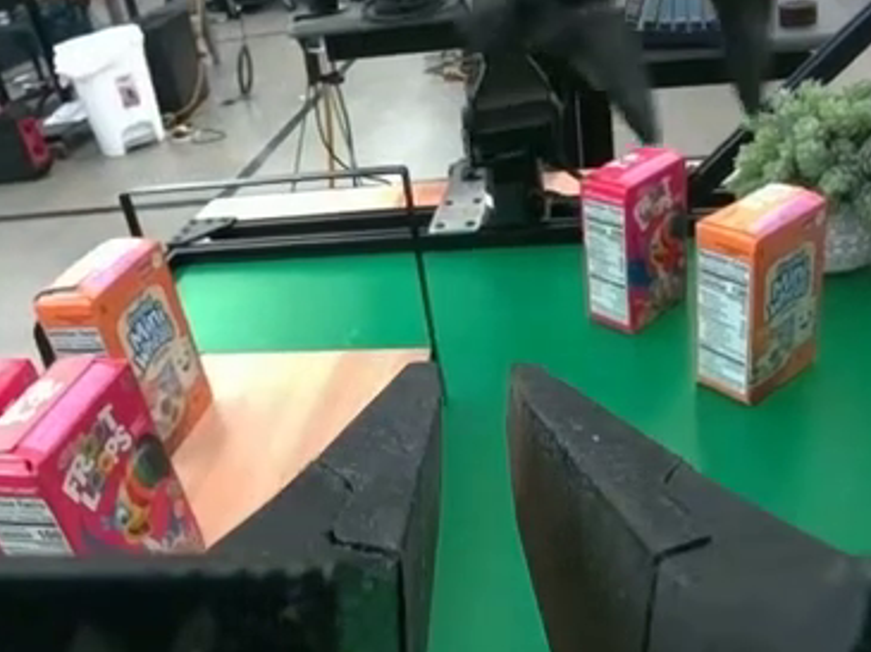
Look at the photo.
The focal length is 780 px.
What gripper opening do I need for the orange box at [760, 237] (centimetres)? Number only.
8.1
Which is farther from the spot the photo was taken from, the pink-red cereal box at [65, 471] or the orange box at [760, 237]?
orange box
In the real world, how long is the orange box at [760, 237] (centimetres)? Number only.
13.5
